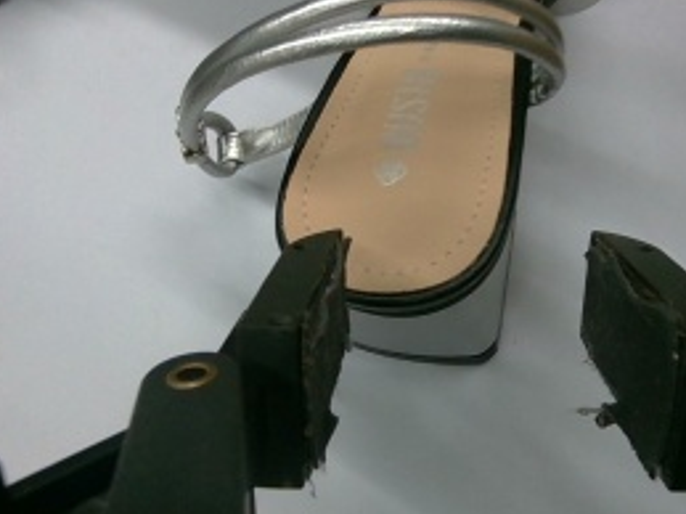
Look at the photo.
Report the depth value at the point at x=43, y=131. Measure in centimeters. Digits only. 22.4
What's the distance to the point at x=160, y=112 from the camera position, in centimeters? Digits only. 21.9
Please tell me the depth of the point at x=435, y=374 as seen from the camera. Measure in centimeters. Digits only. 15.6
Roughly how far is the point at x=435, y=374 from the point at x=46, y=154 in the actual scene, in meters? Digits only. 0.160
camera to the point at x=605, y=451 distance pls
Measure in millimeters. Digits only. 139
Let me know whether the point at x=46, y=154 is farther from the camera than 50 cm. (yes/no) No.
